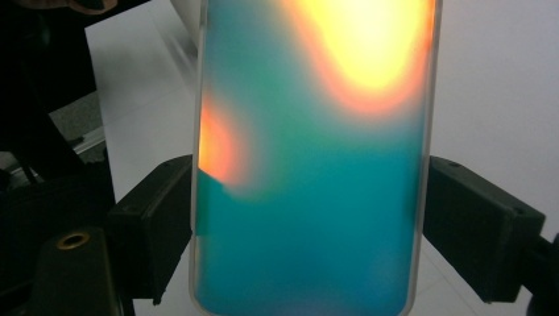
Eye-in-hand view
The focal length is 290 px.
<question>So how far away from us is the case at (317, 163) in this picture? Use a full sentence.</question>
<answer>Along the camera's viewing axis, the case at (317, 163) is 0.078 m out.</answer>
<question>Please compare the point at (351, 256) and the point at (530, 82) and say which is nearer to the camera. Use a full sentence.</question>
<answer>Of the point at (351, 256) and the point at (530, 82), the lower depth value goes to the point at (351, 256).</answer>
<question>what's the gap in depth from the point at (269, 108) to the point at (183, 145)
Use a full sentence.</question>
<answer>The distance from the camera to the point at (183, 145) exceeds that to the point at (269, 108) by 0.216 m.</answer>
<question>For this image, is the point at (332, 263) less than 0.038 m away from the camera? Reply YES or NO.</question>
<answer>NO.</answer>
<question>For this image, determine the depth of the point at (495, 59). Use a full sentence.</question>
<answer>From where the picture was taken, the point at (495, 59) is about 0.280 m away.</answer>
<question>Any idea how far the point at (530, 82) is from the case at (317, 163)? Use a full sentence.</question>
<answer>From the point at (530, 82) to the case at (317, 163) it is 0.291 m.</answer>
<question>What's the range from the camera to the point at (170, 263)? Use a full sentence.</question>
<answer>The point at (170, 263) has a depth from the camera of 0.071 m.</answer>
